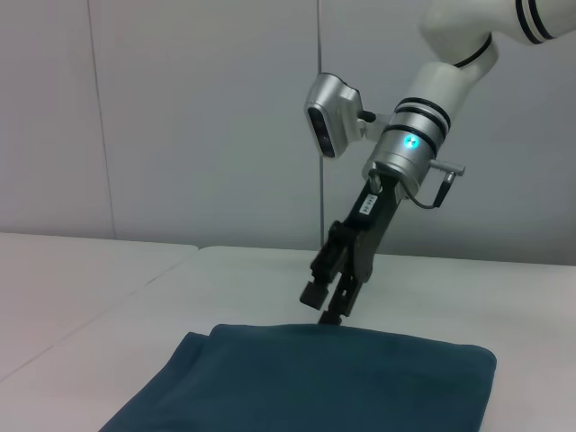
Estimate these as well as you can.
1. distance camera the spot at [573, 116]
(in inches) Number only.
28.6
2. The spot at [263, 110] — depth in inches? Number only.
32.9
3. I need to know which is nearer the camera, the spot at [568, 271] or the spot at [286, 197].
spot at [568, 271]
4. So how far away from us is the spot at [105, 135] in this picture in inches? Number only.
36.1
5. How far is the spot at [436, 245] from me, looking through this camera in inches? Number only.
32.3
